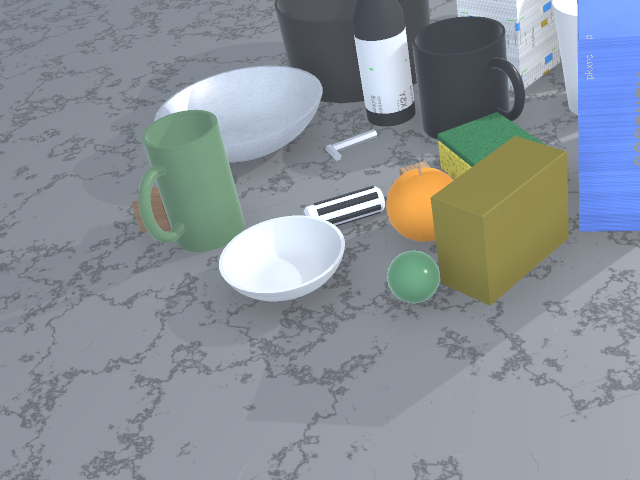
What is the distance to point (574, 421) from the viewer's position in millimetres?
565

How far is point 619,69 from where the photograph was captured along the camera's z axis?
24.91 inches

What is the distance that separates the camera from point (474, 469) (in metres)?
0.55

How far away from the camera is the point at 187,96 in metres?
0.97

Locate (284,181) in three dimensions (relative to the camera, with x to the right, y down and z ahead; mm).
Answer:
(-34, -56, 865)

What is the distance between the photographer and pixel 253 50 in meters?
1.14

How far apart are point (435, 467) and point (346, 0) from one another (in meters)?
0.68

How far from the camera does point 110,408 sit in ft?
2.12

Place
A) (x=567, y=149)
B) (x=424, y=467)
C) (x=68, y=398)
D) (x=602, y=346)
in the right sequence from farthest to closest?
(x=567, y=149)
(x=68, y=398)
(x=602, y=346)
(x=424, y=467)

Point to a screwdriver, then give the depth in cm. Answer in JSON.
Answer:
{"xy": [348, 206], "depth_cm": 77.4}

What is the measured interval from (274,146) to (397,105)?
135mm

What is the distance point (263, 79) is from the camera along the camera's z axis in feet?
3.24

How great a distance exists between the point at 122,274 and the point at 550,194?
0.37m

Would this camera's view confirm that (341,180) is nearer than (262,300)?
No

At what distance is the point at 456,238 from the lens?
0.65 meters

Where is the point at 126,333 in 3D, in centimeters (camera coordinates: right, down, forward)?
(-15.4, 7.5, 71.6)

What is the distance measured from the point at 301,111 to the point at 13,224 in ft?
1.03

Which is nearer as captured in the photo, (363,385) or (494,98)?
(363,385)

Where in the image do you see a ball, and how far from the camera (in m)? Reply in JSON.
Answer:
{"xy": [413, 276], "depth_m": 0.659}
